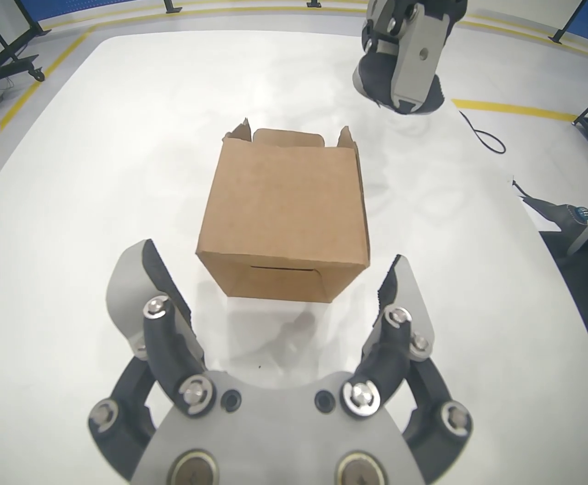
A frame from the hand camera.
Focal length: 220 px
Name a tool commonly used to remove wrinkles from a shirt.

a clothes iron

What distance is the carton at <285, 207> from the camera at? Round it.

roughly 0.10 meters

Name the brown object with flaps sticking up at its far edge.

a cardboard box

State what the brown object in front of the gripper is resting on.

a white surface

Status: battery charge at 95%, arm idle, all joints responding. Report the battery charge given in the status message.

The battery charge is 95%.

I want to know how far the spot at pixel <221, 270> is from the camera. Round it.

roughly 0.11 meters

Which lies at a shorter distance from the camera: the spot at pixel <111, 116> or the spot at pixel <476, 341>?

the spot at pixel <476, 341>

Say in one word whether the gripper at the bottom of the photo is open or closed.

Open

